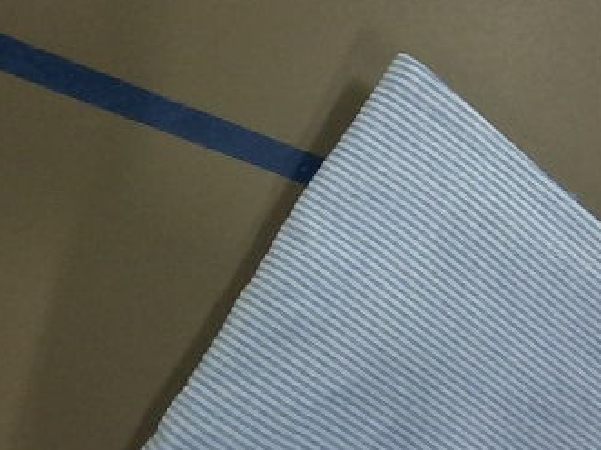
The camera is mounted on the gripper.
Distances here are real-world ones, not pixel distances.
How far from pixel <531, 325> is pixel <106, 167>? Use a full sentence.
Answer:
The actual distance between pixel <106, 167> and pixel <531, 325> is close to 13.9 centimetres.
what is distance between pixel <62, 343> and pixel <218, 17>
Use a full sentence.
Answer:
The direct distance between pixel <62, 343> and pixel <218, 17> works out to 10.7 centimetres.
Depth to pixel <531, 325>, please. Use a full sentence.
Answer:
From where the picture was taken, pixel <531, 325> is about 26.6 centimetres away.
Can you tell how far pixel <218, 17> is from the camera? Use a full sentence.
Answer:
The depth at pixel <218, 17> is 25.7 centimetres.
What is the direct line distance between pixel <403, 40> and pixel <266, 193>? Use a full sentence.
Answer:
The vector from pixel <403, 40> to pixel <266, 193> has a length of 6.9 centimetres.
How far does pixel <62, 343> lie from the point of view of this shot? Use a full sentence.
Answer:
The z-distance from the camera to pixel <62, 343> is 24.1 centimetres.
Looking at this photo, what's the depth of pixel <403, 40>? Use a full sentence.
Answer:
The picture puts pixel <403, 40> at a depth of 27.3 centimetres.
